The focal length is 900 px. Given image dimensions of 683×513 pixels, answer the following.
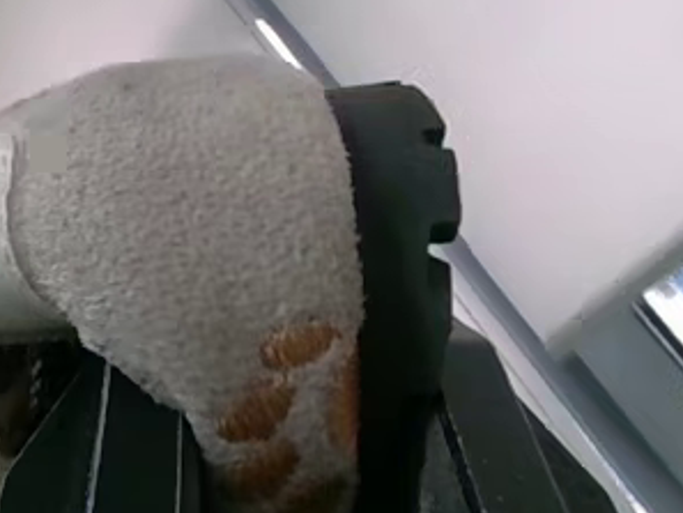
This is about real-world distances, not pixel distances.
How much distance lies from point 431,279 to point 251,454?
20mm

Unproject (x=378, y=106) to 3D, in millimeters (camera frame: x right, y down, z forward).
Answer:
(3, -13, 78)

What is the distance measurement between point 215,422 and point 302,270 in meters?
0.013

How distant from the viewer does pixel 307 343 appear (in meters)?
0.067

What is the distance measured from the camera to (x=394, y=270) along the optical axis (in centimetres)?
7.2

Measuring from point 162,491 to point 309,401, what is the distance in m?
0.013

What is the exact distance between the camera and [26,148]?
0.069 meters

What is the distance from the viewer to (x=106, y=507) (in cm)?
5.8

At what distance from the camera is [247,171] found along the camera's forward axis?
0.068m

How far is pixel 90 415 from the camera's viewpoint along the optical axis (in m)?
0.066

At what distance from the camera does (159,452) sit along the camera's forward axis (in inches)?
2.47

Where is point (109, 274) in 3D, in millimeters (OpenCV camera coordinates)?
(-17, 1, 65)

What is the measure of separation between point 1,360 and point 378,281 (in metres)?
0.038

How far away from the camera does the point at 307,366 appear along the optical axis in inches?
2.63

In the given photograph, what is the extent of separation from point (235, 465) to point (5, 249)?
0.025 metres

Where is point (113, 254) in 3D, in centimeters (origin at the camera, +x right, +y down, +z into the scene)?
(-1.7, 0.0, 6.5)

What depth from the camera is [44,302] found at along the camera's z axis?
0.069m
